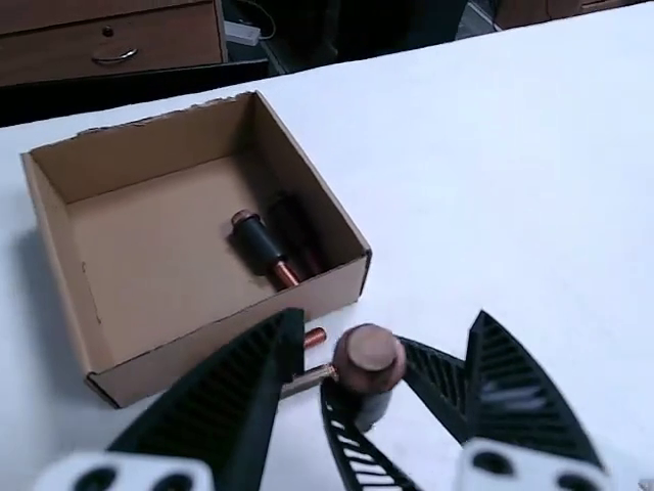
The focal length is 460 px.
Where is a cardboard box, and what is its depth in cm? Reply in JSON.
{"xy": [137, 199], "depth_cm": 29.7}
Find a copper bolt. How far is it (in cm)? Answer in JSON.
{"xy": [317, 337], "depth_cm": 25.2}
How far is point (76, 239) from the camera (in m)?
0.27
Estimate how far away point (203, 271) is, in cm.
27.5
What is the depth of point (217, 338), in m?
0.22
